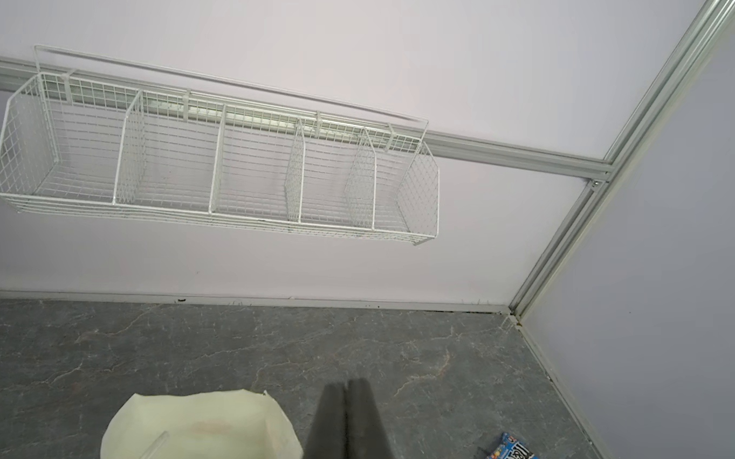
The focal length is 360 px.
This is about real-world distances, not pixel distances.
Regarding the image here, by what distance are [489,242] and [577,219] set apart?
0.198m

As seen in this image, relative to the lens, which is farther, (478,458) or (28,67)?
(478,458)

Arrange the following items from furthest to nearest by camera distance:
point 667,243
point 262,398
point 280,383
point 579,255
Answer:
point 579,255 > point 667,243 > point 280,383 > point 262,398

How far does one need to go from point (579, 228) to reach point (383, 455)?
922mm

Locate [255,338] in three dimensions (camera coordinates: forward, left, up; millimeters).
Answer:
(692, 216, -191)

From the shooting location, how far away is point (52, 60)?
17.18 inches

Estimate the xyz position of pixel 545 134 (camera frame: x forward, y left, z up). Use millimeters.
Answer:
(721, -342, 174)

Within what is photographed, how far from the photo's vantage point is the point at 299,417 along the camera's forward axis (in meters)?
0.609

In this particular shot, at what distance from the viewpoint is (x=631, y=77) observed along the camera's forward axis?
0.695 m

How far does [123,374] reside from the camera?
57.0cm

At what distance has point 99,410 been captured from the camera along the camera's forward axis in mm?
523

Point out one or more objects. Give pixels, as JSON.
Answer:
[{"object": "paper bag", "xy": [196, 443]}]

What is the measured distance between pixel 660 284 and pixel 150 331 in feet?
3.068

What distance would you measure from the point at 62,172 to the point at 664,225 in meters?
1.047

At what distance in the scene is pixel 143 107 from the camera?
47.9 centimetres

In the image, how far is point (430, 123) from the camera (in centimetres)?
64.0

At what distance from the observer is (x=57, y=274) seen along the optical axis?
629 mm

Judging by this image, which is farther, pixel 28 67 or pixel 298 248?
pixel 298 248
